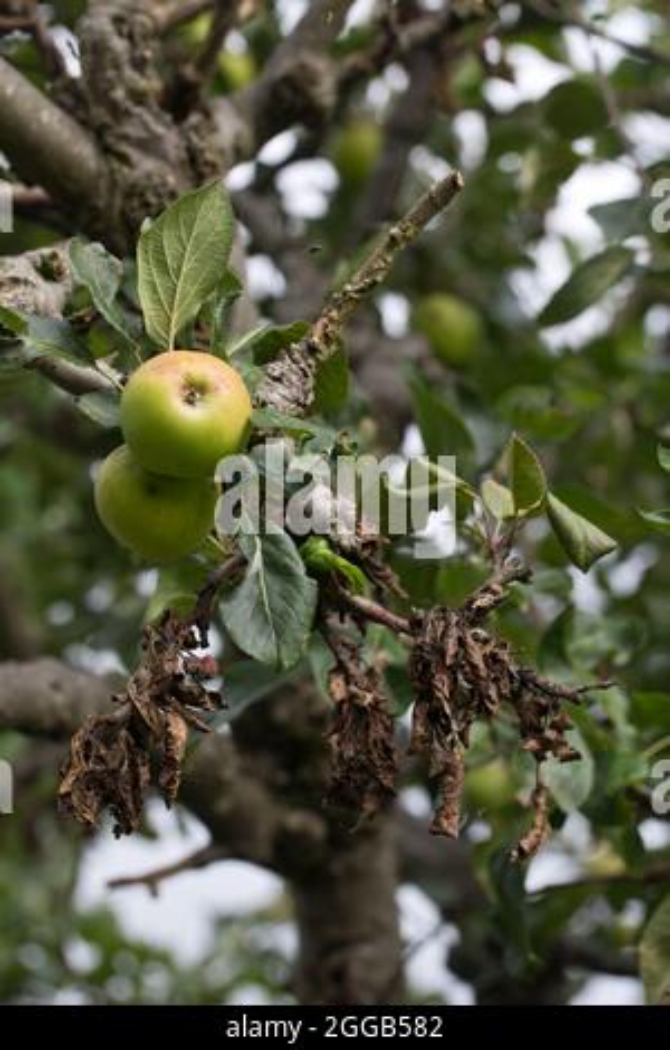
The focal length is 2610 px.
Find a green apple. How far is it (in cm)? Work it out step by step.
Location: (184, 414)
Edge pixels: (128, 445), (242, 383)
Apparent size = √((242 - 128)² + (445 - 383)²) = 130 px
Physical size ≈ 5.8 cm
Distance from the camera = focal length · physical size / apparent size = 2610 · 5.8 / 130 = 116.4 cm
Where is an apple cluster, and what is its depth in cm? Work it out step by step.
Location: (170, 452)
Edge pixels: (139, 555), (204, 354)
Apparent size = √((204 - 139)² + (555 - 354)²) = 211 px
Physical size ≈ 9.6 cm
Distance from the camera = focal length · physical size / apparent size = 2610 · 9.6 / 211 = 118.7 cm
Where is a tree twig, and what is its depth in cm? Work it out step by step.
Location: (170, 870)
Edge pixels: (110, 888), (226, 852)
Apparent size = √((226 - 110)² + (888 - 852)²) = 121 px
Physical size ≈ 8.3 cm
Distance from the camera = focal length · physical size / apparent size = 2610 · 8.3 / 121 = 179.0 cm
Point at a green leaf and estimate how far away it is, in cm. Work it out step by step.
Location: (184, 260)
Edge pixels: (155, 340), (217, 179)
Apparent size = √((217 - 155)² + (340 - 179)²) = 173 px
Physical size ≈ 8.2 cm
Distance from the camera = focal length · physical size / apparent size = 2610 · 8.2 / 173 = 123.7 cm
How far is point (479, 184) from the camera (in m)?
2.265
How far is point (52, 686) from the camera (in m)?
1.617
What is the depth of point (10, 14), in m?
1.602
